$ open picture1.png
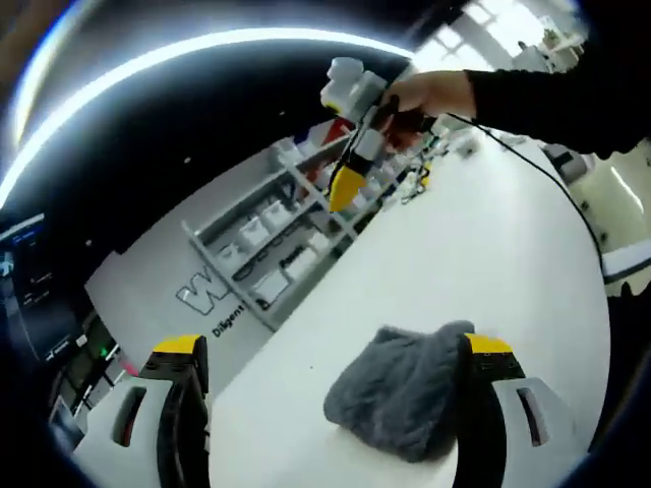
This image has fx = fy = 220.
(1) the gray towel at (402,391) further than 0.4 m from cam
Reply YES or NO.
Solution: NO
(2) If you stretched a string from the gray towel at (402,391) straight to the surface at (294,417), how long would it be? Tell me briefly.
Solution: They're about 0.30 m apart.
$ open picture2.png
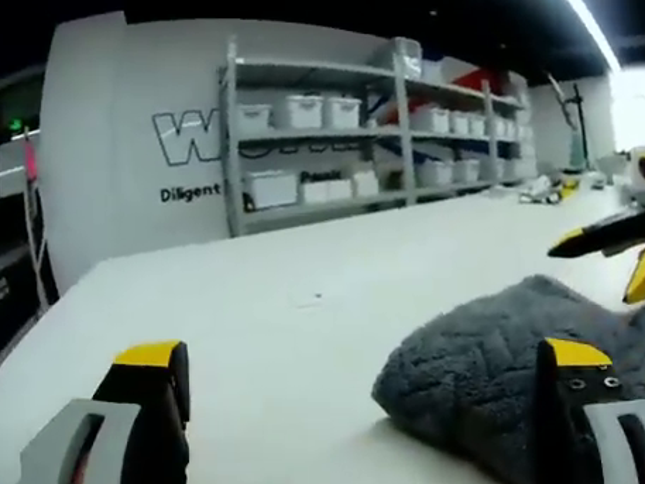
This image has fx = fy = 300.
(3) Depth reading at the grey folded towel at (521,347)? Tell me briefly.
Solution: That's 0.12 m.
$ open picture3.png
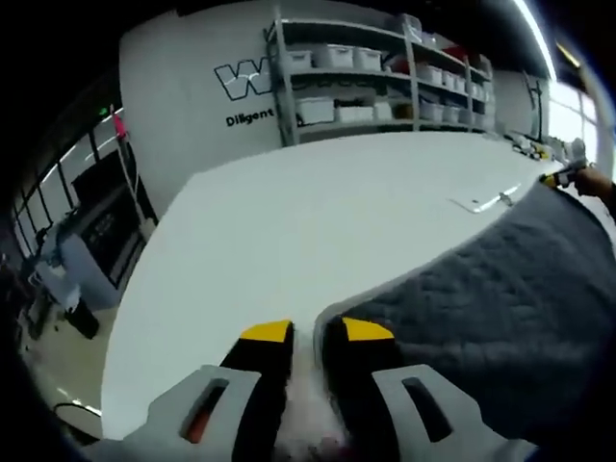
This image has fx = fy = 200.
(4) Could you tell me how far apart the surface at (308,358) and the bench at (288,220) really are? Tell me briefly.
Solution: The distance is about 0.17 m.
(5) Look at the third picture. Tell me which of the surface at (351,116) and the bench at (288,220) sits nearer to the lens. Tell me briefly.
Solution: That's the bench at (288,220).
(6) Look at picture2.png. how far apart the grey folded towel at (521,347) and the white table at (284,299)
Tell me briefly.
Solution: Just about 0.33 m.
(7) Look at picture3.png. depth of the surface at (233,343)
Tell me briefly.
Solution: Its depth is about 0.12 m.
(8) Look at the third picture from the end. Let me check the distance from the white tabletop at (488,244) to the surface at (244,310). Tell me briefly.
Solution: About 2.71 m apart.
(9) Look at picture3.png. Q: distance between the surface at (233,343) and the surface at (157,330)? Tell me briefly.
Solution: About 0.08 m.
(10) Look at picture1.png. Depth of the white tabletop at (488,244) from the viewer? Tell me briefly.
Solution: 0.34 m.
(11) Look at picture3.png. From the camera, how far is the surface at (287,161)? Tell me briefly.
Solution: 0.51 m.
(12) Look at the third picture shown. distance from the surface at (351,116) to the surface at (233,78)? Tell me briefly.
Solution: Estimated: 1.40 m.
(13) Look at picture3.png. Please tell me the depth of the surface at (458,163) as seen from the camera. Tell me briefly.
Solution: The camera is 0.39 m from the surface at (458,163).
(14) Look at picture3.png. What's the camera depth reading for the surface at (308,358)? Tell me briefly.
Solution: About 0.11 m.
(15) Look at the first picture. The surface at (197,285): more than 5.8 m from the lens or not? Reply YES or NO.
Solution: NO
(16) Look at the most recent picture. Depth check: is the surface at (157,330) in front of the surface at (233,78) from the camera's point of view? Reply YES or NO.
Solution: YES
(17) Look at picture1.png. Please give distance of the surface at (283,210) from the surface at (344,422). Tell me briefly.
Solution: Roughly 2.41 m in a straight line.
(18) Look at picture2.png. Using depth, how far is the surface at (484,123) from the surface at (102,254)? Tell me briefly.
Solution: Straight line: 4.32 m.
